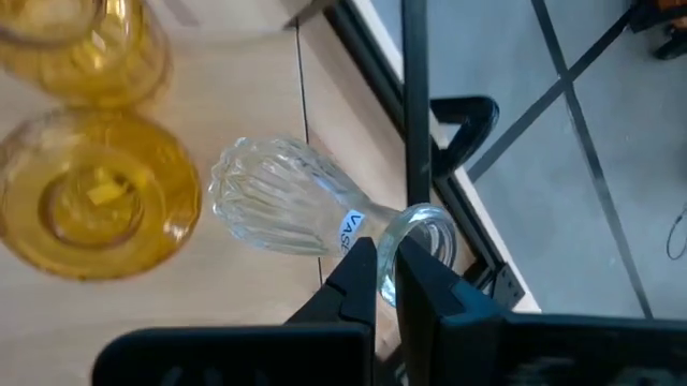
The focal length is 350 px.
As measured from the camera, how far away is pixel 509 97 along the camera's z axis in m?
1.54

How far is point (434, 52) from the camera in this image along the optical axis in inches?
52.43

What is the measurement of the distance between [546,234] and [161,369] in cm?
209.9

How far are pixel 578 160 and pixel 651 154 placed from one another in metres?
0.73

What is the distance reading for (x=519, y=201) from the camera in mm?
1691

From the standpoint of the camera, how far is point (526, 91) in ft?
5.19

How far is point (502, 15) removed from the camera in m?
1.44

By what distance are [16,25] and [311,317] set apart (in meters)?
0.12

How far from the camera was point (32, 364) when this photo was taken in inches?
7.97

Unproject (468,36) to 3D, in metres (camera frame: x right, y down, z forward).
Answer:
(0.471, -0.627, 1.389)

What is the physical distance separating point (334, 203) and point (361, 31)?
0.660 ft

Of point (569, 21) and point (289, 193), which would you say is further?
point (569, 21)

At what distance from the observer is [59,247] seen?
4.62 inches

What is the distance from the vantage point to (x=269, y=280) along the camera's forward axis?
25.7cm

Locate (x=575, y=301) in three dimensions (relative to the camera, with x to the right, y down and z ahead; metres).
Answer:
(1.354, 0.648, 2.084)

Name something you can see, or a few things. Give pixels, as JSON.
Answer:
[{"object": "clear vase", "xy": [290, 209]}]

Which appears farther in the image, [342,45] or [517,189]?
[517,189]

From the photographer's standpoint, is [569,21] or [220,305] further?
[569,21]
